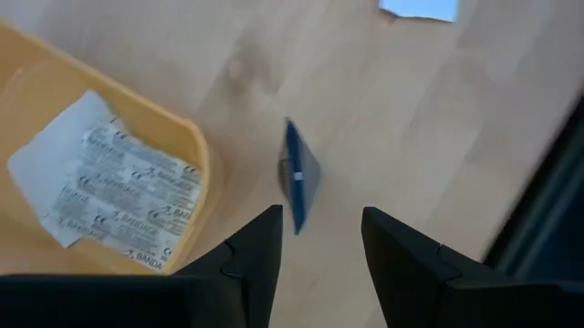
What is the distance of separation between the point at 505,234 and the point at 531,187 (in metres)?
0.040

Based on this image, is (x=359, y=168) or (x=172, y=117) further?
(x=359, y=168)

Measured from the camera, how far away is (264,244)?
0.074 m

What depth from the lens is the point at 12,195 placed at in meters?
0.217

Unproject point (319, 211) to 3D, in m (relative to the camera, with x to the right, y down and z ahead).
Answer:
(0.019, 0.033, 0.220)

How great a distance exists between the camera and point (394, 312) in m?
0.080

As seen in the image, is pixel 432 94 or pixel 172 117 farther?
pixel 432 94

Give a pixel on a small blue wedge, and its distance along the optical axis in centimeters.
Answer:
(298, 175), 13.0 centimeters

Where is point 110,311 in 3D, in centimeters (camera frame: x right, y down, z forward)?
(-2.3, 1.8, 3.6)

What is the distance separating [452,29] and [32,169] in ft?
1.080

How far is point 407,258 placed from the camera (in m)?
0.071

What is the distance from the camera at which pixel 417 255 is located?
0.068 meters

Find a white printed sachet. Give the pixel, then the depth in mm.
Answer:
[109, 196], 217 mm

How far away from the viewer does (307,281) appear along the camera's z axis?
220 mm

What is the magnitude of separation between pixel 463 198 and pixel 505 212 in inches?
1.34

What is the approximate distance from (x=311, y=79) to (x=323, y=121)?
3.2 centimetres

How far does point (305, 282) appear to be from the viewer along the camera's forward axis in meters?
0.220

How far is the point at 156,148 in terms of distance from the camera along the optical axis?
21.9 centimetres
